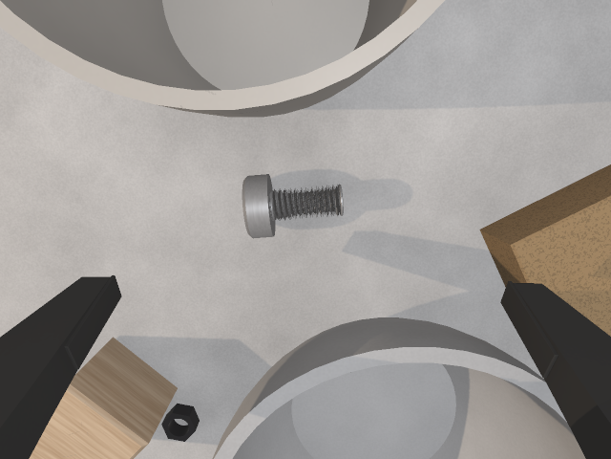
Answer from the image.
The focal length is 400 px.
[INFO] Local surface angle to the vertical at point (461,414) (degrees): 35
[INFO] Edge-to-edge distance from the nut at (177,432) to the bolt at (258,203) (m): 0.08
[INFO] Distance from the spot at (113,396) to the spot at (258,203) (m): 0.09
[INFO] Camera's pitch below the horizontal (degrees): 78
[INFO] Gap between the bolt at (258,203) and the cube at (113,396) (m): 0.08
